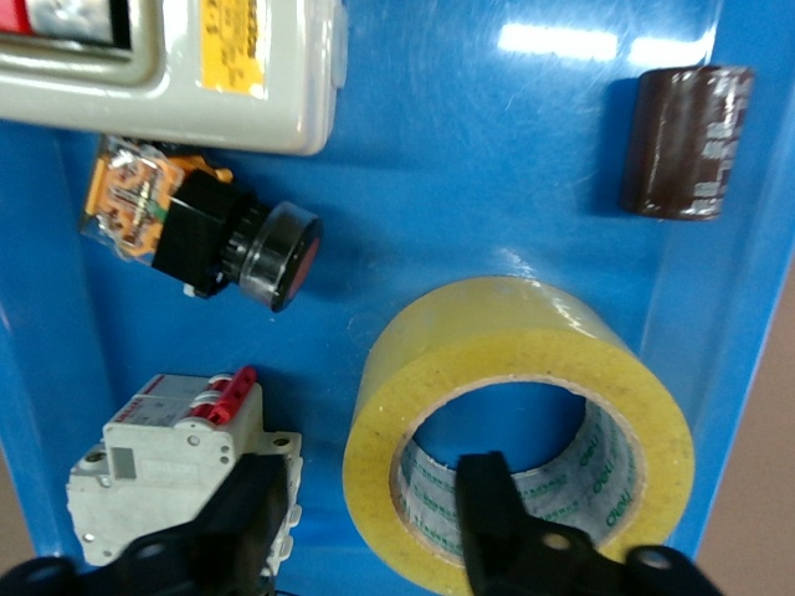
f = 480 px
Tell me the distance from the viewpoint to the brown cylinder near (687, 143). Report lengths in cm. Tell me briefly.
The depth of the brown cylinder near (687, 143) is 13.8 cm.

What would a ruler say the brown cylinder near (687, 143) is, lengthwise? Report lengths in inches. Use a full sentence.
The estimated length of the brown cylinder near (687, 143) is 1.7 in.

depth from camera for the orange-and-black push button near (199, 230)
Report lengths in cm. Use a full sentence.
The orange-and-black push button near (199, 230) appears at a camera distance of 14.6 cm.

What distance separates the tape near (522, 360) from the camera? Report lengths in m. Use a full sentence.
The tape near (522, 360) lies at roughly 0.139 m from the camera.

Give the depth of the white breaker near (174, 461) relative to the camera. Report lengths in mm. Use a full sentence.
The white breaker near (174, 461) has a depth from the camera of 168 mm.

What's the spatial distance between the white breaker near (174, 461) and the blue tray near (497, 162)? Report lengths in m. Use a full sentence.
A straight line from the white breaker near (174, 461) to the blue tray near (497, 162) would be 0.154 m long.

